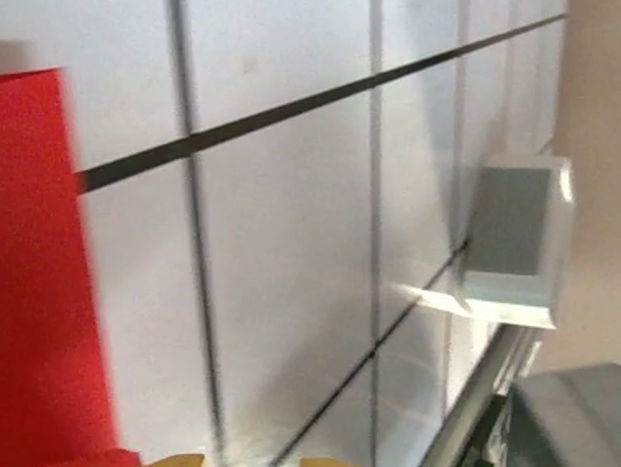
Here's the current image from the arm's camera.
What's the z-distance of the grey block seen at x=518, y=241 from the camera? 34.2 centimeters
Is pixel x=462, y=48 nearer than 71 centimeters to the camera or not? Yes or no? Yes
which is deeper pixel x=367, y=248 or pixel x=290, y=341 Pixel x=367, y=248
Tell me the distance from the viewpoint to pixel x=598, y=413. 12.9 centimeters
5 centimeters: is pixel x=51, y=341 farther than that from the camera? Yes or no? Yes
